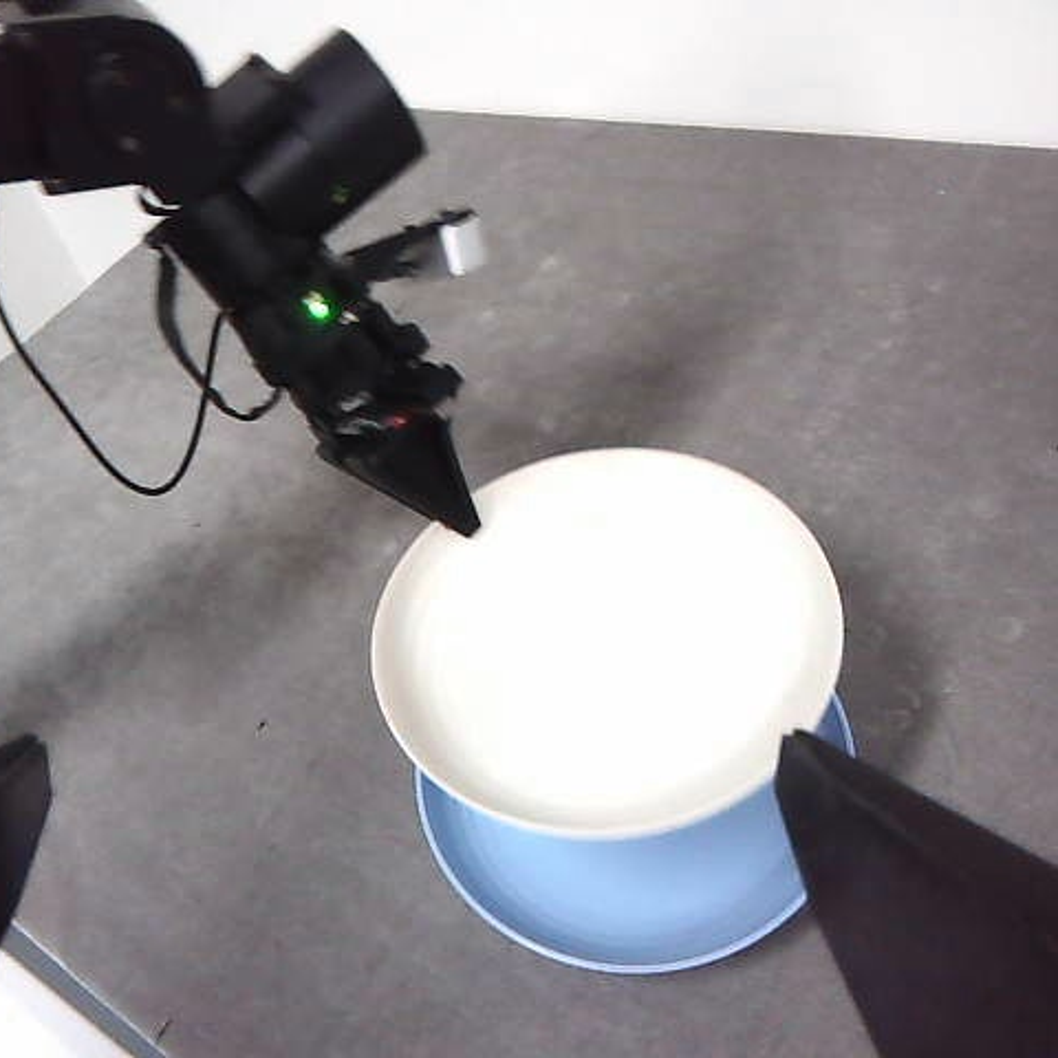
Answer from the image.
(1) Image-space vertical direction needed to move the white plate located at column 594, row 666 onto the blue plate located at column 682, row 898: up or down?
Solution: Down.
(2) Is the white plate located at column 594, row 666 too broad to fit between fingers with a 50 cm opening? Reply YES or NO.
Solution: NO.
